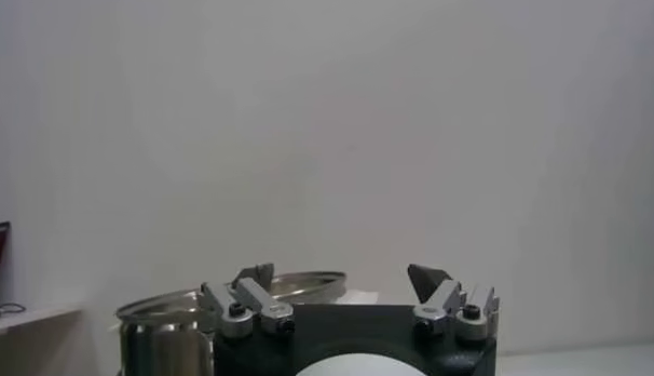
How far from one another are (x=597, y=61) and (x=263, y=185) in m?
0.731

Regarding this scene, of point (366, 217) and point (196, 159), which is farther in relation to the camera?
point (196, 159)

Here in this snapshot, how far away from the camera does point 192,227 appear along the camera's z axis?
864 millimetres

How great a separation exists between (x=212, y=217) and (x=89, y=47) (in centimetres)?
60.5

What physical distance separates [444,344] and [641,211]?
2.399ft

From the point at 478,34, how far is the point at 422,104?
0.185 m

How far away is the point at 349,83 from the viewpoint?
799 millimetres

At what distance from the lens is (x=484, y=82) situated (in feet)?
2.392

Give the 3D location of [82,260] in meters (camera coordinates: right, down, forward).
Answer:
(-0.652, 0.194, 0.932)

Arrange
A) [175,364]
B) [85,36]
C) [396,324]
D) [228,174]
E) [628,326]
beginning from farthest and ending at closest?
[85,36] → [228,174] → [628,326] → [175,364] → [396,324]

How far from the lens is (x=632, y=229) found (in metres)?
0.645

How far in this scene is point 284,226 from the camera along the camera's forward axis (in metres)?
0.806

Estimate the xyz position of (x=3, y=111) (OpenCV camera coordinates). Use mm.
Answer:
(-941, -221, 1016)

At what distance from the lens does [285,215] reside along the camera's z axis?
0.809m

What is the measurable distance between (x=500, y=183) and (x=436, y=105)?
0.205 metres

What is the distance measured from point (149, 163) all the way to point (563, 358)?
3.251 feet

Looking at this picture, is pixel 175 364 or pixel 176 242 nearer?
pixel 175 364

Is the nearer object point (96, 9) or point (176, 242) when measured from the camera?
point (176, 242)

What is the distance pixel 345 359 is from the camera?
0.421 feet

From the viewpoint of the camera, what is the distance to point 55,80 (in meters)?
0.977

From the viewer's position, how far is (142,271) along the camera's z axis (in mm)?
883

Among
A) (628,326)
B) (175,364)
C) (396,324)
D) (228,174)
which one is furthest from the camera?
(228,174)

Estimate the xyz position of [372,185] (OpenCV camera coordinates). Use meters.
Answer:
(0.099, -0.006, 0.768)
